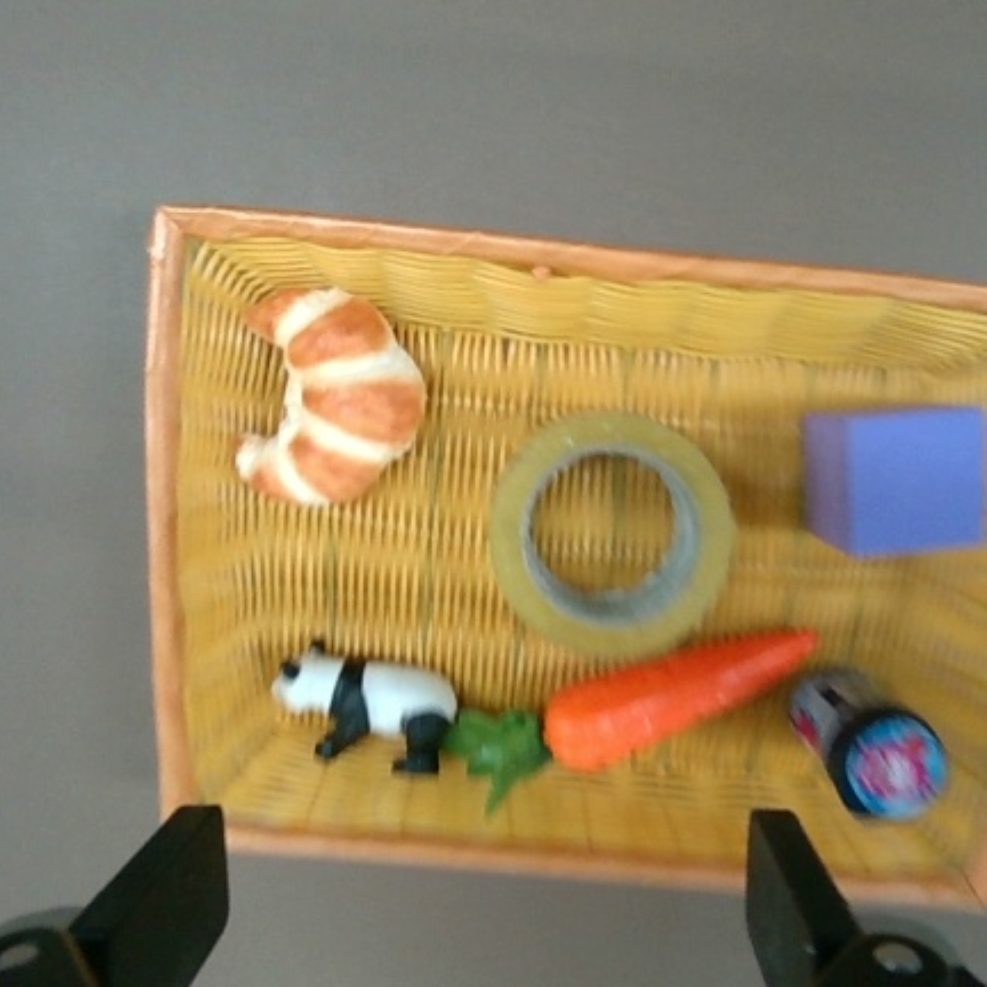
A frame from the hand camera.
Between the tape and the basket at pixel [531, 332], which object is the closer one to the gripper's fingertips?
A. the basket
B. the tape
B. the tape
With the basket at pixel [531, 332] as the goal, is the required motion of the croissant to the left or to the right in the image?
A. left
B. right
B. right
Which direction on screen, down or up, brings the tape to the croissant?
A. up
B. down
A. up
